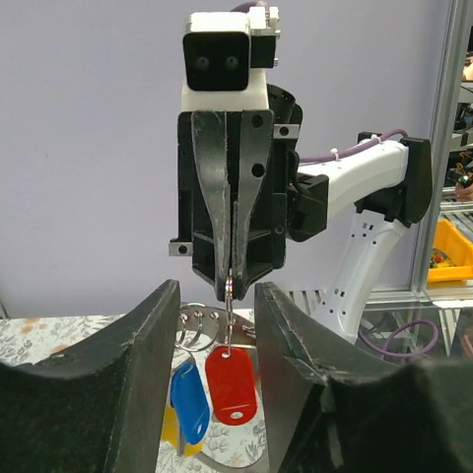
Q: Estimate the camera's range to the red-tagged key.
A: The camera sees the red-tagged key at a depth of 166 mm.
